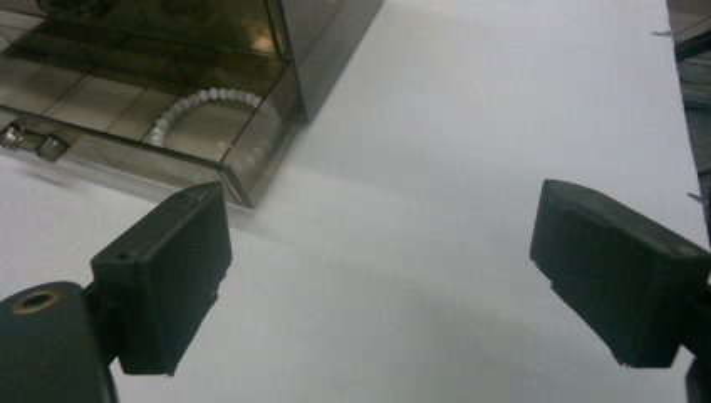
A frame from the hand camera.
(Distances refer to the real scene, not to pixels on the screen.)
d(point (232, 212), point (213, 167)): 3.2 cm
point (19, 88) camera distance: 22.0 cm
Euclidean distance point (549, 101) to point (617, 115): 3.3 cm
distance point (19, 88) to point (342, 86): 19.7 cm
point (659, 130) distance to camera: 17.6 cm
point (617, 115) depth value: 18.2 cm
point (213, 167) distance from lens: 13.8 cm
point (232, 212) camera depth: 16.4 cm
